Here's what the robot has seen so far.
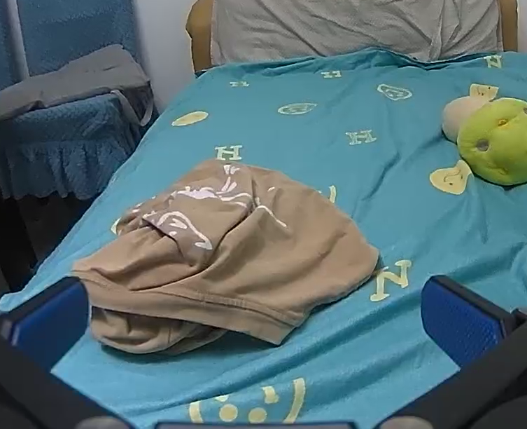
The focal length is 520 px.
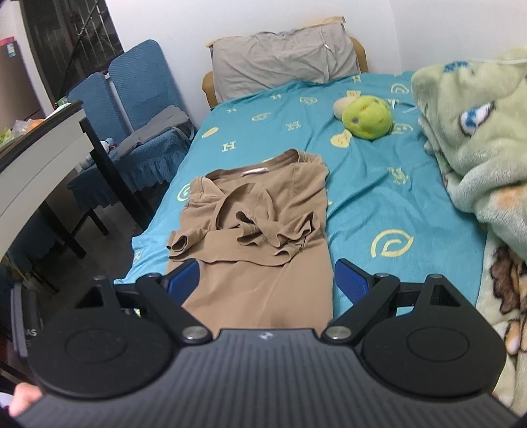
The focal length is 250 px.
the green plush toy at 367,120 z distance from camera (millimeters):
530
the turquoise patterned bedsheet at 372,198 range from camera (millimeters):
390
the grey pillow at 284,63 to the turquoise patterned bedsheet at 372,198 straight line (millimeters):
832
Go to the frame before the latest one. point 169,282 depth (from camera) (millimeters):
398
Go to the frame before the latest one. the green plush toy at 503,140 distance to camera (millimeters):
596
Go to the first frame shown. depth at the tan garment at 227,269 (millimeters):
403
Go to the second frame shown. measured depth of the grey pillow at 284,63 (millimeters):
946
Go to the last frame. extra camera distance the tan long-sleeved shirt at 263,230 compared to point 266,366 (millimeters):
278
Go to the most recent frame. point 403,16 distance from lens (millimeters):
818
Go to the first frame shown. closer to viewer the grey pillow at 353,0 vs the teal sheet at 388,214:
teal sheet
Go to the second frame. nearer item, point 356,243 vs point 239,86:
point 356,243
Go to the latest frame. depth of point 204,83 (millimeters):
1131
